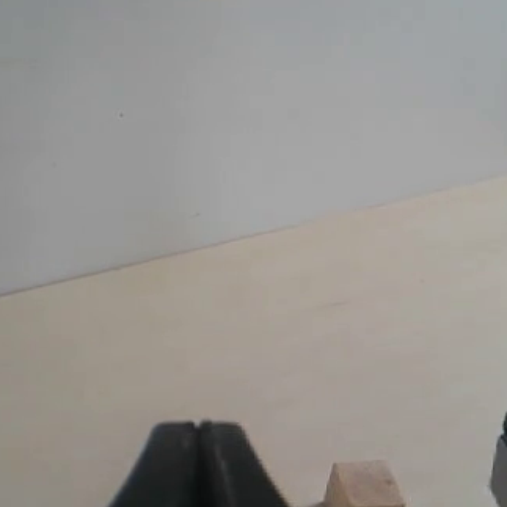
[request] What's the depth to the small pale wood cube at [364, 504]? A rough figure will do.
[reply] 500 millimetres
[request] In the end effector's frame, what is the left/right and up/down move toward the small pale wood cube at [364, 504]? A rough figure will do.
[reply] right by 107 millimetres, down by 243 millimetres
